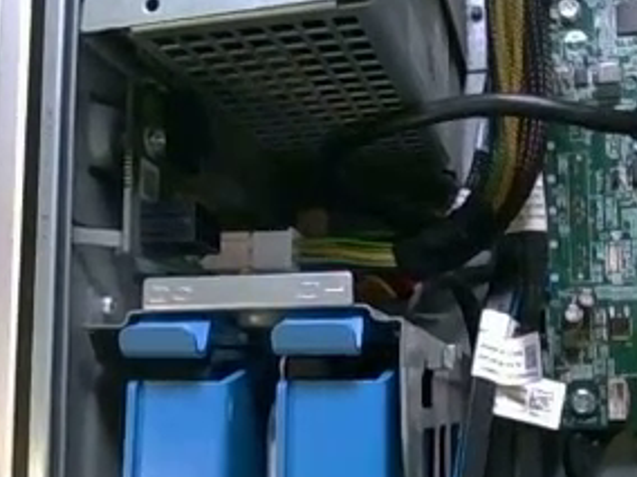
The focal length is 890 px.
How much extra depth does the spot at (503, 151) have over the spot at (108, 287)? Roughly is fine. Reply in plain English.
That's about 3 cm.
Estimate depth: the spot at (111, 433). Roughly is fine. Reply in plain English.
It's 19 cm away.
What's the z-distance of the spot at (404, 213) from the camera? Roughly is fine. Reply in plain English.
I'd estimate 30 cm.
Given 40 cm, is the spot at (57, 354) nearer the camera than that? (yes/no)
yes
